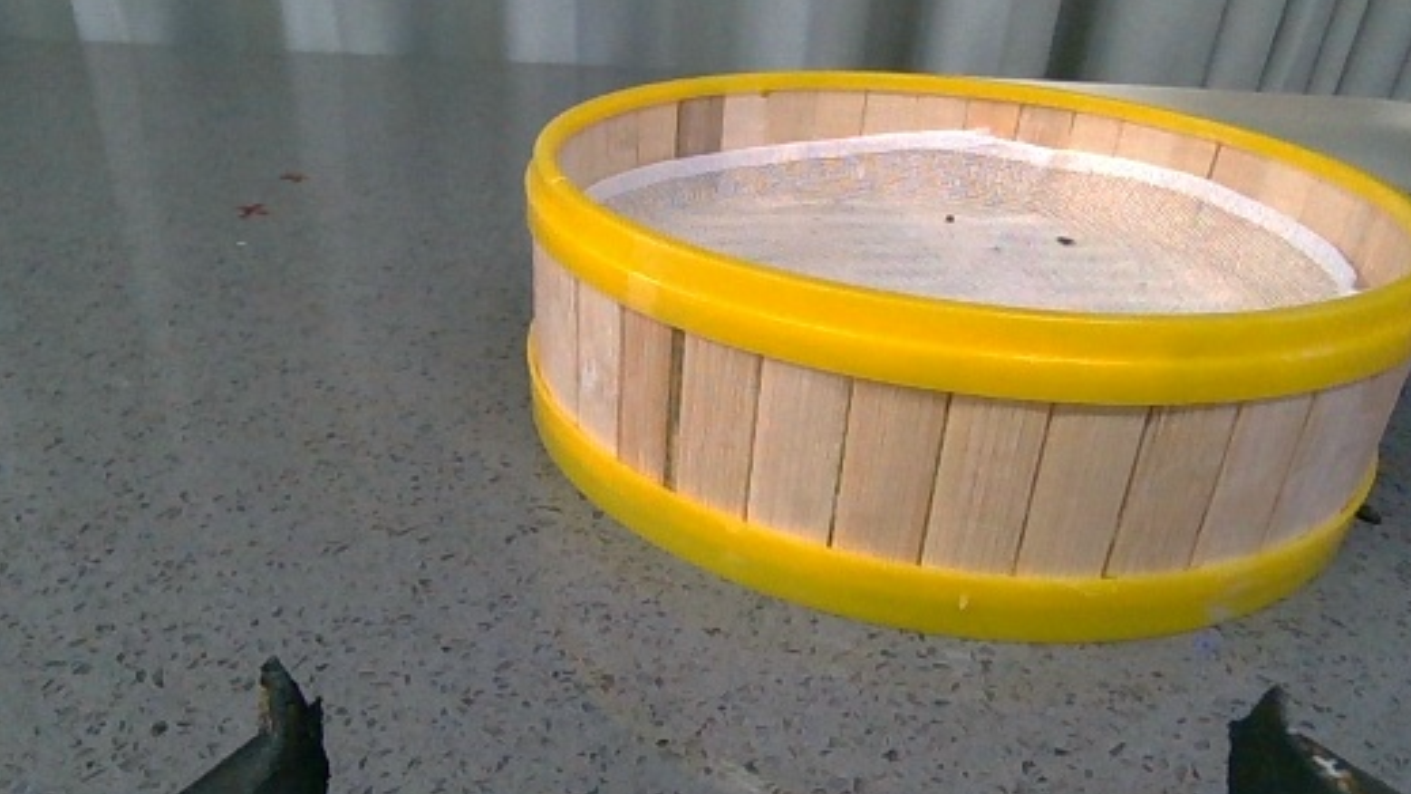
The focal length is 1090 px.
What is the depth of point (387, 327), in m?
0.333
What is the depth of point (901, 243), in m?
0.337
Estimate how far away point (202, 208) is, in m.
0.428
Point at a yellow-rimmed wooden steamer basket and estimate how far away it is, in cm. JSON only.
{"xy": [977, 466], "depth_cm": 19.5}
